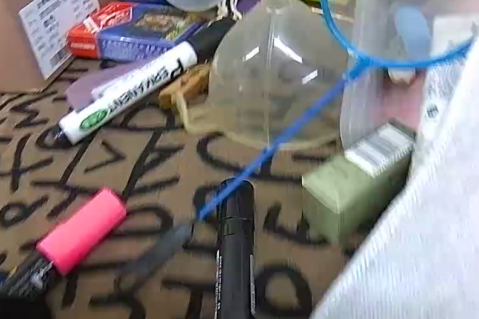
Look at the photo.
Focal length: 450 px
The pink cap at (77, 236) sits 19 cm from the camera.
